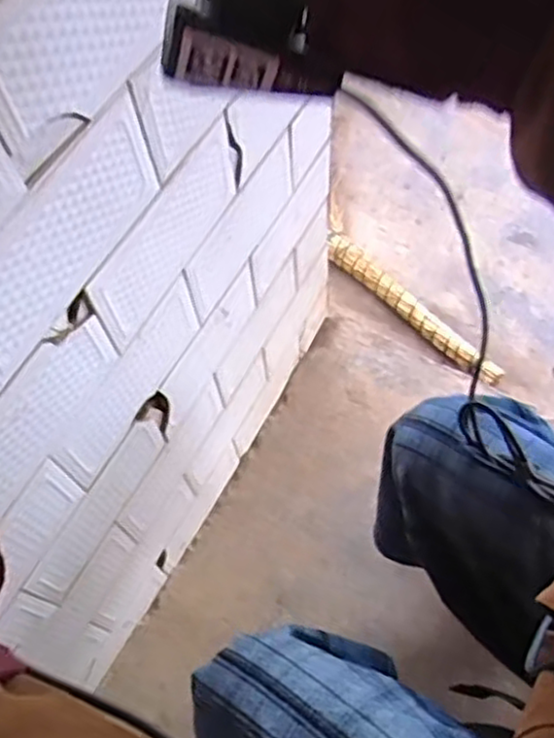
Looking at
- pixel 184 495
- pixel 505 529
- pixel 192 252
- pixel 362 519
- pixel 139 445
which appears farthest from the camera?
pixel 362 519

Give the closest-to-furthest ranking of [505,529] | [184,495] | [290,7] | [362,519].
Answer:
[290,7] → [505,529] → [184,495] → [362,519]

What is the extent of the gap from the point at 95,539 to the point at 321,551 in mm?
388

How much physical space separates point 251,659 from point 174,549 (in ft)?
1.584

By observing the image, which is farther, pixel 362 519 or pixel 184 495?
pixel 362 519

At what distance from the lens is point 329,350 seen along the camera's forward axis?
1.163 m

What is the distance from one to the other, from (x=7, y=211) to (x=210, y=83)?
0.186 meters

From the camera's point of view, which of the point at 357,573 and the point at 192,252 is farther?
the point at 357,573

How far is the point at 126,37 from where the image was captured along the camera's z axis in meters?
0.459

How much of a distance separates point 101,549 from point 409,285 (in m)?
0.733

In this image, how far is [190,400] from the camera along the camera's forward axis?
0.805 meters

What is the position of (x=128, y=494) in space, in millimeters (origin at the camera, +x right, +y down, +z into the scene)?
(-151, 136, 751)

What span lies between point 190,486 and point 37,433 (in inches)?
14.82

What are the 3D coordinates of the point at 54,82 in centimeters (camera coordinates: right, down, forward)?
(-12.1, -15.8, 42.5)

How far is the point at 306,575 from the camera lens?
993 millimetres

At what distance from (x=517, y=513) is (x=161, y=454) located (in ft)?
1.331

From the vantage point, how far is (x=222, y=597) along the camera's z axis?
0.982 meters

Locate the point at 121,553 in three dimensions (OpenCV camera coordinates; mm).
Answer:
(-171, 212, 802)

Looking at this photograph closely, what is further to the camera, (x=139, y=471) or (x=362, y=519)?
(x=362, y=519)

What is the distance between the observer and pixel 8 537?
580mm

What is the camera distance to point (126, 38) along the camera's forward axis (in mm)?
459

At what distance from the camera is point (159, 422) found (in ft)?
2.479

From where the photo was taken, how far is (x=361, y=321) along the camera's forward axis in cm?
119.3
